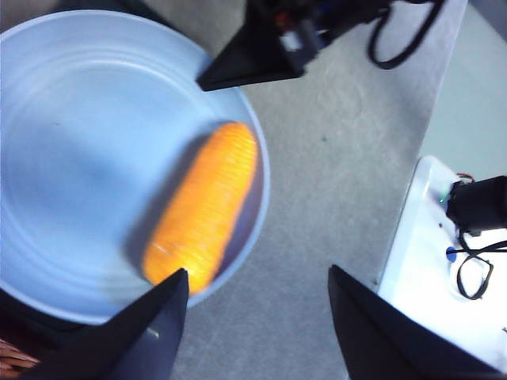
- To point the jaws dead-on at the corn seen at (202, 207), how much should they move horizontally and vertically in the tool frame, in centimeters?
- Move 4.2 centimeters left and 3.1 centimeters down.
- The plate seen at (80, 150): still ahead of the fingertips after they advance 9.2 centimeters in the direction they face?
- Yes
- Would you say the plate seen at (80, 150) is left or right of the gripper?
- My answer: left.
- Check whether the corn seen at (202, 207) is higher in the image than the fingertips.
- Yes.
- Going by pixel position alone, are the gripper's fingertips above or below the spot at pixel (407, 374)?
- In the photo, the gripper's fingertips are above the spot at pixel (407, 374).
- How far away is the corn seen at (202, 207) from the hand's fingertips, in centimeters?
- Roughly 14.3 centimeters.
